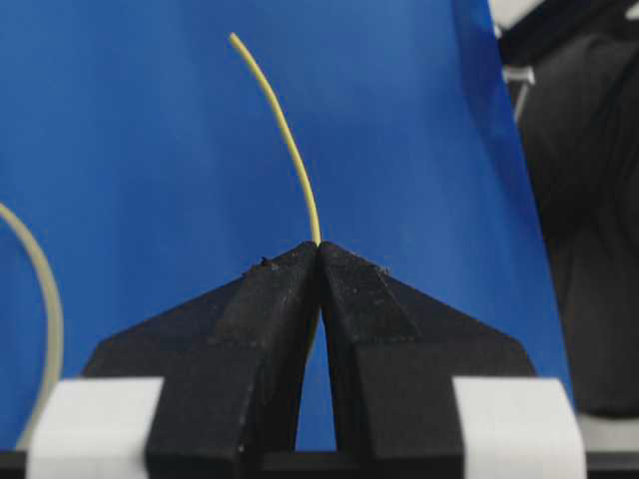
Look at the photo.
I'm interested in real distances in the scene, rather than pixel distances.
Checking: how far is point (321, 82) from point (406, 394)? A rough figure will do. roughly 11 inches
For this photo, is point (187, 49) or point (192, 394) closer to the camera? point (192, 394)
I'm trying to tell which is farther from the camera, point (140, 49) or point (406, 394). point (140, 49)
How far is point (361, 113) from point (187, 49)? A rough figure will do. roughly 4 inches
